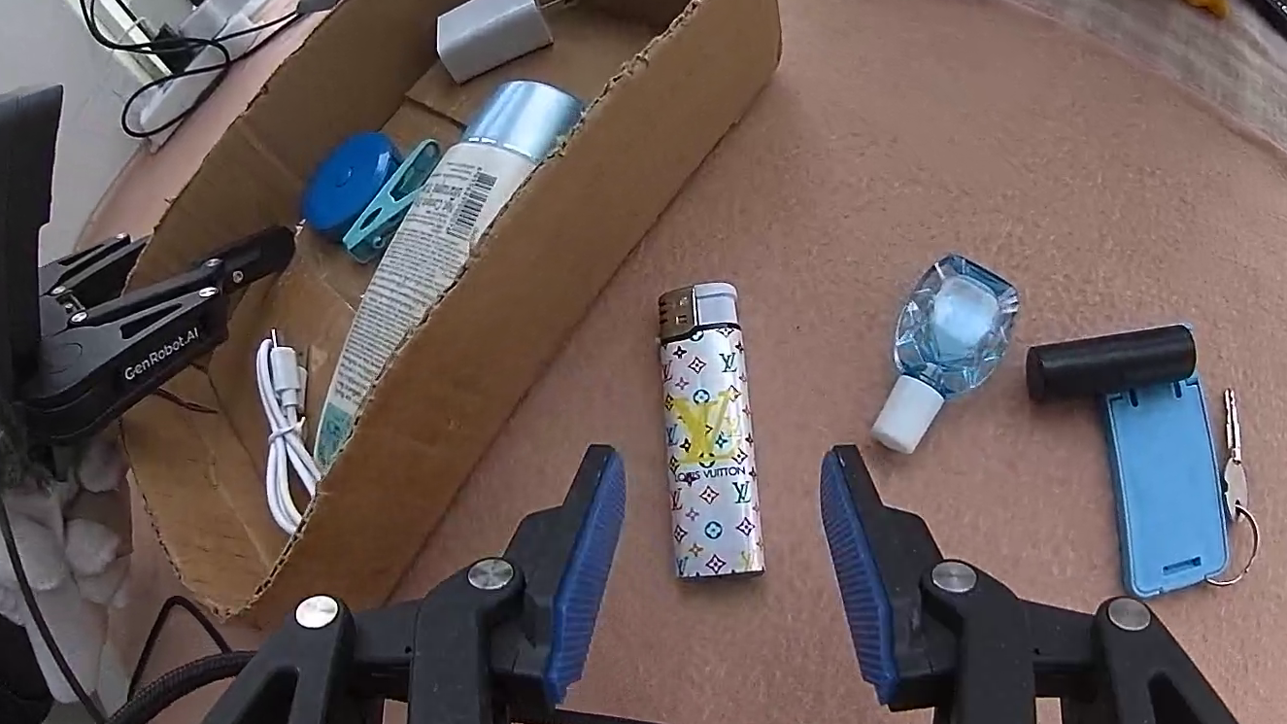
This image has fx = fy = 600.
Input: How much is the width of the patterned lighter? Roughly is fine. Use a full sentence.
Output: Side to side, the width of the patterned lighter is about 2 cm.
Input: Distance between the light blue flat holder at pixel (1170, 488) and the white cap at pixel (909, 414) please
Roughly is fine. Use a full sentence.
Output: Measured in 3D, the distance from the light blue flat holder to the white cap is 8 cm.
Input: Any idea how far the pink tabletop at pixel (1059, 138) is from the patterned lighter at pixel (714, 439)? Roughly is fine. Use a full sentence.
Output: As the crow flies, the pink tabletop to the patterned lighter is 16 cm.
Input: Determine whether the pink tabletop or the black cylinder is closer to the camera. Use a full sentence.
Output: Out of the pink tabletop and the black cylinder, closest to the camera is the black cylinder.
